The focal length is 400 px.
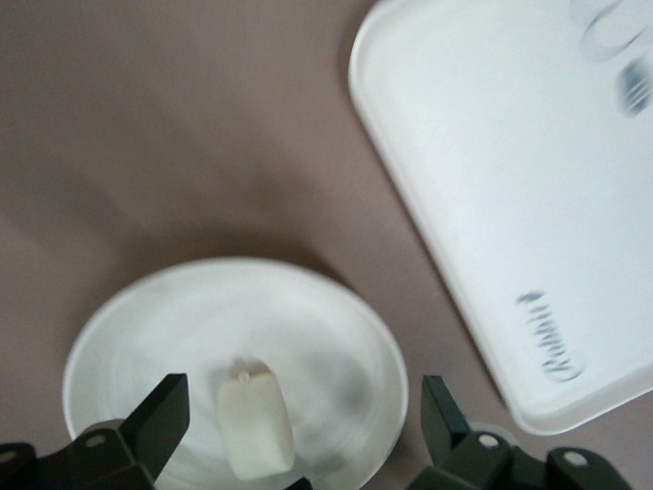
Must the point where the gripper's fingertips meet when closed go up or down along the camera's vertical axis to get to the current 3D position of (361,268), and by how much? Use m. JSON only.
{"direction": "up", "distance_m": 0.051}

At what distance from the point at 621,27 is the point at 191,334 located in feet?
0.919

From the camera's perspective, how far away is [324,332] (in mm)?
241

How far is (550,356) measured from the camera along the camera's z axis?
26.9 centimetres

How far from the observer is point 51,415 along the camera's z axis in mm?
251

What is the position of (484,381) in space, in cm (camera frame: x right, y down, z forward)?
(10.8, 9.2, 27.6)

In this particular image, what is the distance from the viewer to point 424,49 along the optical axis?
0.631 ft

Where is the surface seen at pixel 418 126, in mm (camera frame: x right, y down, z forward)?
(46, -64, 205)

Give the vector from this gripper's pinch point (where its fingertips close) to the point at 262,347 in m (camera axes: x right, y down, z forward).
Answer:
(-0.031, -0.002, 0.078)

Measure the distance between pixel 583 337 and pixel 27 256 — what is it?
34.5 cm

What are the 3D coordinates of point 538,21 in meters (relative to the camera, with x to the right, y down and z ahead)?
(0.102, -0.112, 0.192)

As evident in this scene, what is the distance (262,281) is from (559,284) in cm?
18.6

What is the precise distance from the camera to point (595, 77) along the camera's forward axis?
8.06 inches

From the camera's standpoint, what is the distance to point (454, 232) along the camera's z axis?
0.752ft

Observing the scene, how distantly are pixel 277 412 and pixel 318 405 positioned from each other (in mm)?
32

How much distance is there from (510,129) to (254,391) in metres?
0.211

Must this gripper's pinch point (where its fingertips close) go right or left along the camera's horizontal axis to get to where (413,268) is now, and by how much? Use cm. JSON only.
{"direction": "right", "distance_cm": 6.1}

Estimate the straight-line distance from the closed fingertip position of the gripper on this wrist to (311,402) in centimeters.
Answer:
10.5

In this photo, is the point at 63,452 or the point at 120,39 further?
the point at 120,39

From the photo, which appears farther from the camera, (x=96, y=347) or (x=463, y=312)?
(x=463, y=312)

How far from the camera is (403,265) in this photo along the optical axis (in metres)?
0.238

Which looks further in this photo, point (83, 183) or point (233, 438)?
point (233, 438)

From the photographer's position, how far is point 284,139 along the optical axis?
205mm

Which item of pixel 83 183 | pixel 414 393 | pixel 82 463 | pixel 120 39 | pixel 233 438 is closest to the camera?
pixel 82 463

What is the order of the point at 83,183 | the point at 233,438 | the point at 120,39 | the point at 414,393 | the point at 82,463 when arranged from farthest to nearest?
the point at 414,393 → the point at 233,438 → the point at 83,183 → the point at 120,39 → the point at 82,463

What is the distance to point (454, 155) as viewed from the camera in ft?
0.699

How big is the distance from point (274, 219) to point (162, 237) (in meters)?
0.062
